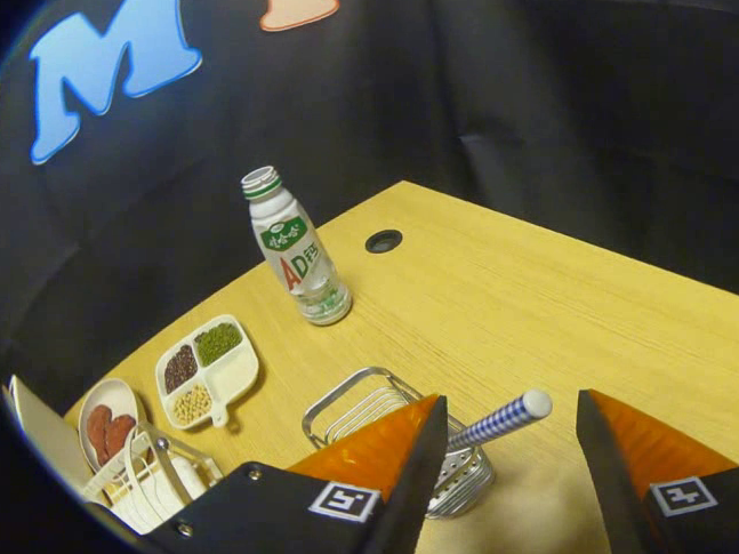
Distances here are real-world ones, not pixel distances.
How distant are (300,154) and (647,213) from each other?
0.735 meters

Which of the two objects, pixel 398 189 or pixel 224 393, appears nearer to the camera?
pixel 224 393

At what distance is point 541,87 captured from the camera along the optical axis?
0.613 m

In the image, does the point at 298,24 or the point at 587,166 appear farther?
the point at 587,166

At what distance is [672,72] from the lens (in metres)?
0.379

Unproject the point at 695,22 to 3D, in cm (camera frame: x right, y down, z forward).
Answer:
(45.3, -47.8, 28.0)

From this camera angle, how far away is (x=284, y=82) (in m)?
0.635

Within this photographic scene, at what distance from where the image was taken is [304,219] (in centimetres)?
38.1

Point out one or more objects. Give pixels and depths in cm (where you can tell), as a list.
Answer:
- drink bottle [297, 249]: 37.8 cm
- spoon handle [498, 422]
- wire basket [355, 403]
- wooden table [573, 307]: 33.0 cm
- white dish rack [150, 478]

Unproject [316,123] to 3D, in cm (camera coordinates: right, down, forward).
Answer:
(-13.1, -34.5, 70.9)

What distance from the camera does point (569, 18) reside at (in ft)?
1.513

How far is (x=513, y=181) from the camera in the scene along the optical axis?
818mm

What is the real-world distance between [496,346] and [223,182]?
58.5cm

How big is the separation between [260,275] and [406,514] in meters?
0.561

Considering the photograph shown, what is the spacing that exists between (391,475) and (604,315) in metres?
0.305

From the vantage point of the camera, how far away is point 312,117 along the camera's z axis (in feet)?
2.293

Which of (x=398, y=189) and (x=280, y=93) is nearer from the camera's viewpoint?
(x=280, y=93)

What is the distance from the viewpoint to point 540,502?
200 millimetres
